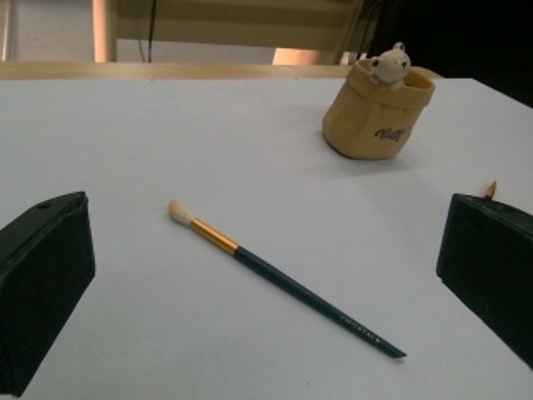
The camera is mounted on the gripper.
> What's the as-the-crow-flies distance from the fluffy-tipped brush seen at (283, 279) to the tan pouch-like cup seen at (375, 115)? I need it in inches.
7.4 inches.
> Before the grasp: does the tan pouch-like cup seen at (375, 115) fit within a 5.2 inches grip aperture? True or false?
True.
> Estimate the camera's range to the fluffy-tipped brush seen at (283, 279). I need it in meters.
0.216 meters.
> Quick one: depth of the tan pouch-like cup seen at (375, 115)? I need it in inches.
12.6 inches.
